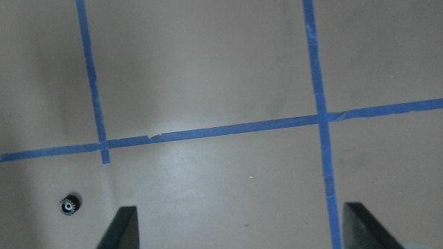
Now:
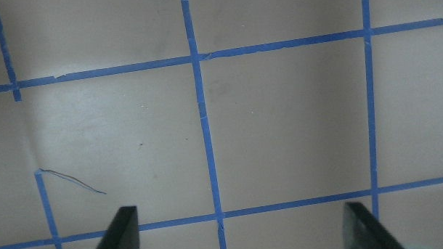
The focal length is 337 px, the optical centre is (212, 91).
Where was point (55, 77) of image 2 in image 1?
[149, 137]
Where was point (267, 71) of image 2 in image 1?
[424, 138]
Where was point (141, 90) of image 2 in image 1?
[251, 156]
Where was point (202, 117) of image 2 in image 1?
[329, 196]
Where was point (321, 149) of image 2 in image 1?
out of view
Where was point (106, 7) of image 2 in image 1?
[213, 54]
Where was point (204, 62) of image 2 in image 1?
[335, 123]
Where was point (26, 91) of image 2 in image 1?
[116, 152]
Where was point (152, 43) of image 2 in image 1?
[267, 98]
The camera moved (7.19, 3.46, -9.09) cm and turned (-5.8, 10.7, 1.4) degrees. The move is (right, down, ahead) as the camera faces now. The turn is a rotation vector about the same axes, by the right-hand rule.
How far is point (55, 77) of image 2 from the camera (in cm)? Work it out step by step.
In image 1: (149, 137)
Lens distortion: small
Without the rotation = (149, 137) rotated by (5.8, -10.7, -1.4) degrees = (82, 106)
Parallax in y = 106 - 77 = 29 px
Pixels from centre = 106 - 91 = 15 px
Depth = (focal length * move down - pixels from centre * move ahead) / parallax = (337 * 3.46 - 15 * (-9.09)) / 29 = (1166.02 - (-136.35)) / 29 = 1302.37 / 29 = 44.9 cm
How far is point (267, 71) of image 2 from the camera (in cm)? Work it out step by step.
In image 1: (424, 138)
Lens distortion: small
Without the rotation = (424, 138) rotated by (5.8, -10.7, -1.4) degrees = (344, 97)
Parallax in x = 344 - 267 = 77 px
Pixels from centre = 344 - 212 = 132 px
Depth = (focal length * move right - pixels from centre * move ahead) / parallax = (337 * 7.19 - 132 * (-9.09)) / 77 = (2423.03 - (-1199.88)) / 77 = 3622.91 / 77 = 47.1 cm
